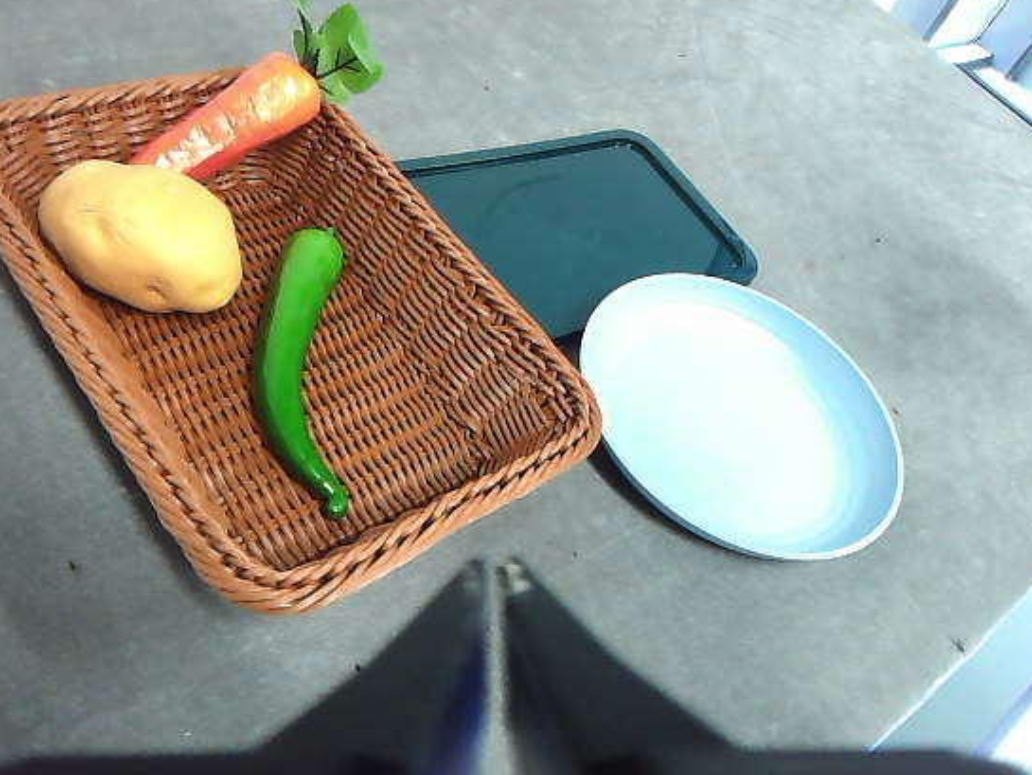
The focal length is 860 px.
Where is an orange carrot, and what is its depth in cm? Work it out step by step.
Position in the image: (237, 118)
Edges: (209, 102), (243, 154)
Apparent size = √((243 - 209)² + (154 - 102)²) = 62 px
Actual size ≈ 3.1 cm
Depth = focal length · actual size / apparent size = 860 · 3.1 / 62 = 43.0 cm
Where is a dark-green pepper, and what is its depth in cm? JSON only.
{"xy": [286, 360], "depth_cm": 40.2}
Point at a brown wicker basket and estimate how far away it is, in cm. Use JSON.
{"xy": [444, 440], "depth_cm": 42.8}
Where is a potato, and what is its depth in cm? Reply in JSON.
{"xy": [141, 235], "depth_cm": 37.6}
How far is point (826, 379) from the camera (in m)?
0.54
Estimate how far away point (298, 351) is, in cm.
40.8
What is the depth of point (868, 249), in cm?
67.2
